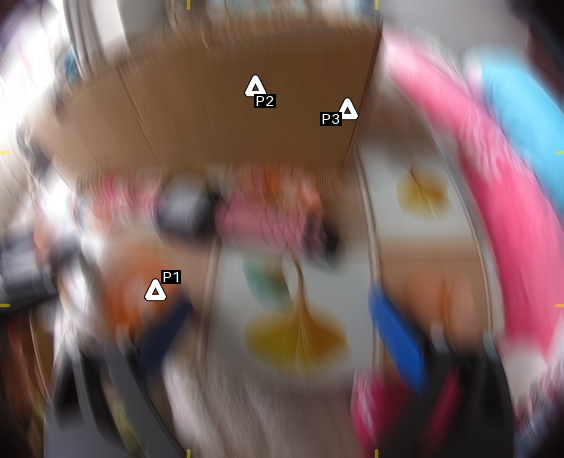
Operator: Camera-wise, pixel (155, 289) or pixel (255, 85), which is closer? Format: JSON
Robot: {"estimate": "pixel (255, 85)"}
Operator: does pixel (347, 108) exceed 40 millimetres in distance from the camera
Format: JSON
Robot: {"estimate": true}
